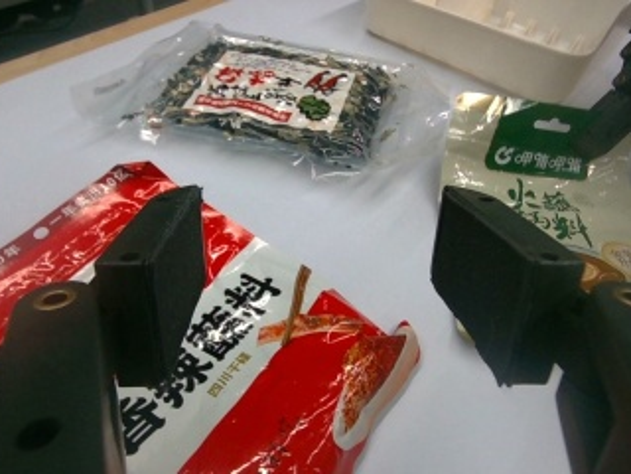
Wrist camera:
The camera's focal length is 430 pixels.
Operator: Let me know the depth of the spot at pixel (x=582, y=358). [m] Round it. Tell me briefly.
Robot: The spot at pixel (x=582, y=358) is at a depth of 0.07 metres.
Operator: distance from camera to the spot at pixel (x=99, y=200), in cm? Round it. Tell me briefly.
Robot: The camera is separated from the spot at pixel (x=99, y=200) by 25 centimetres.
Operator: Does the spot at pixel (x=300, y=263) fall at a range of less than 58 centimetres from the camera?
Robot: yes
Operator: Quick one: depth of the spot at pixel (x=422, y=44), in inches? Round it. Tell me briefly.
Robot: The camera sees the spot at pixel (x=422, y=44) at a depth of 16 inches.
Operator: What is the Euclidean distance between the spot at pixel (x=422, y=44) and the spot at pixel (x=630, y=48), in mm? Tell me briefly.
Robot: Between the spot at pixel (x=422, y=44) and the spot at pixel (x=630, y=48), the distance is 177 millimetres.
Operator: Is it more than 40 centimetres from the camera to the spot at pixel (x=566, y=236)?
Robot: no
